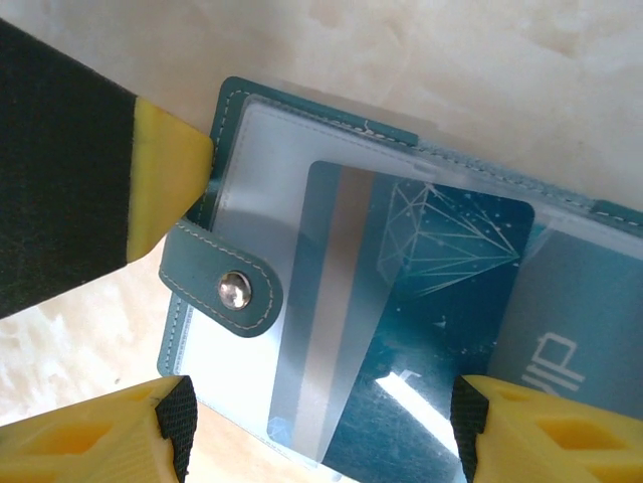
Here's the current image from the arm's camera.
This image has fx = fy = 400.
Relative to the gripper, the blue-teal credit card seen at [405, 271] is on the right.
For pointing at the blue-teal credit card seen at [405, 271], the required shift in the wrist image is up.
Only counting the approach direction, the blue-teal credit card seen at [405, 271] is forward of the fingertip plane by 18 mm.
